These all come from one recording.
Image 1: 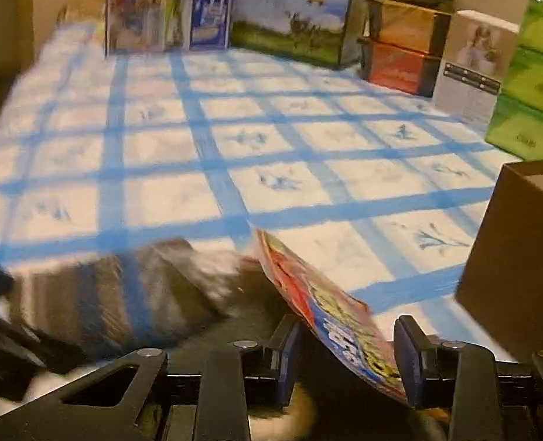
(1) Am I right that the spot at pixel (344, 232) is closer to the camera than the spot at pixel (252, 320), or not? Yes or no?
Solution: no
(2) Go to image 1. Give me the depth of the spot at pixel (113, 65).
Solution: about 78.4 centimeters
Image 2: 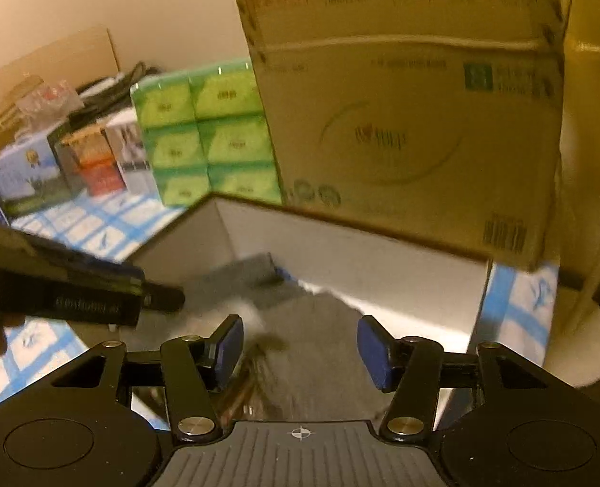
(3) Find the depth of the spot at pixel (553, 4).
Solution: about 19.6 centimeters
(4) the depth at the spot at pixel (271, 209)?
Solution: about 40.4 centimeters
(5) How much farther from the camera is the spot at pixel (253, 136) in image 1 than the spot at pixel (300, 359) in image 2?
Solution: 22.7 centimeters
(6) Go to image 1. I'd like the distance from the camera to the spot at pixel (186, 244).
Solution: about 31.9 centimeters
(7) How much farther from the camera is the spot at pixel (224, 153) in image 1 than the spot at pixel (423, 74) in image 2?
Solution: 17.0 centimeters
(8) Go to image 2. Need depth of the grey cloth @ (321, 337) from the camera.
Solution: about 33.4 centimeters
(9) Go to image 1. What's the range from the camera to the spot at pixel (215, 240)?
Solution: about 35.7 centimeters
